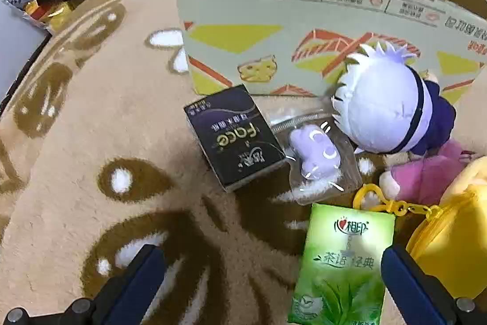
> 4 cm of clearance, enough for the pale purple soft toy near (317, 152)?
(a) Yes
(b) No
a
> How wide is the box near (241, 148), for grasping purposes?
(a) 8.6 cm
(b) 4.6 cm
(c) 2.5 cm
b
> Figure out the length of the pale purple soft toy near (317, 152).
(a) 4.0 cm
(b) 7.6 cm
a
